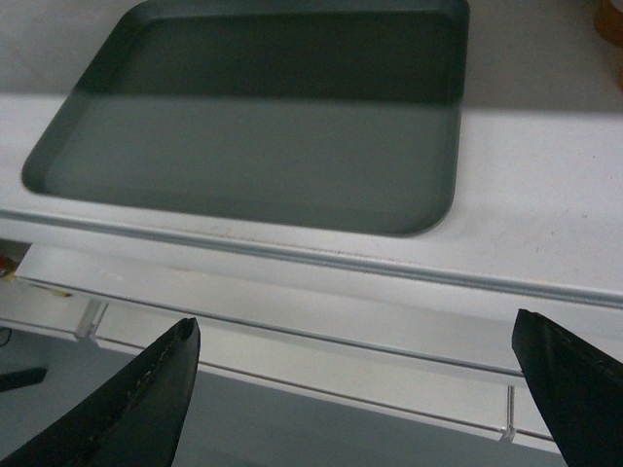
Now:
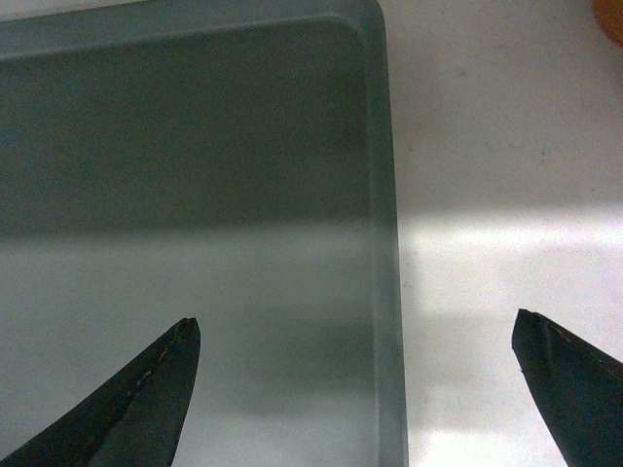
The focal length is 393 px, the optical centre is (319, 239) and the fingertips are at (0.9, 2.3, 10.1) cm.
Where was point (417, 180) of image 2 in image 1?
[475, 92]
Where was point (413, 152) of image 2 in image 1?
[475, 80]
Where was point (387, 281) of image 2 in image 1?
[452, 130]
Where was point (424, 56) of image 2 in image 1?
[489, 36]
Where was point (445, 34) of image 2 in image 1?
[503, 26]
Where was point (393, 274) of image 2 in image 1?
[456, 128]
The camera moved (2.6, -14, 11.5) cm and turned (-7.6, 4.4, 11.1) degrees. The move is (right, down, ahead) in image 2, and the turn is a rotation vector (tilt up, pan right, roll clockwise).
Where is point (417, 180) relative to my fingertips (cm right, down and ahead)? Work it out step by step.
Match in image 1: (475, 92)
Lens distortion: small
Without the rotation = (475, 92) rotated by (7.6, -4.4, -11.1) degrees = (413, 8)
Parallax in y = 8 - 180 = -172 px
Pixels from centre = 8 - 239 = -231 px
Depth = (focal length · move down - pixels from centre · move ahead) / parallax = (393 · (-14) - (-231) · 11.5) / (-172) = (-5502 - (-2656.5)) / (-172) = -2845.5 / (-172) = 16.5 cm
Right of the camera = (x - centre x) · depth / focal length = (417 - 319) · 16.5 / 393 = 4.1 cm
Down from the camera = (y - centre y) · depth / focal length = (180 - 239) · 16.5 / 393 = -2.5 cm
From the fingertips = (right, down, depth) - fingertips = (4.1, -2.5, 16.5) - (0.9, 2.3, 10.1) = (3.2, -4.8, 6.4) cm
Between the fingers? no
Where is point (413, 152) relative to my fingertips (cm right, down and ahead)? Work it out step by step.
Match in image 1: (475, 80)
Lens distortion: small
Without the rotation = (475, 80) rotated by (7.6, -4.4, -11.1) degrees = (411, -5)
Parallax in y = -5 - 152 = -157 px
Pixels from centre = -5 - 239 = -244 px
Depth = (focal length · move down - pixels from centre · move ahead) / parallax = (393 · (-14) - (-244) · 11.5) / (-157) = (-5502 - (-2806)) / (-157) = -2696 / (-157) = 17.2 cm
Right of the camera = (x - centre x) · depth / focal length = (413 - 319) · 17.2 / 393 = 4.1 cm
Down from the camera = (y - centre y) · depth / focal length = (152 - 239) · 17.2 / 393 = -3.8 cm
From the fingertips = (right, down, depth) - fingertips = (4.1, -3.8, 17.2) - (0.9, 2.3, 10.1) = (3.2, -6.1, 7.1) cm
Between the fingers? no
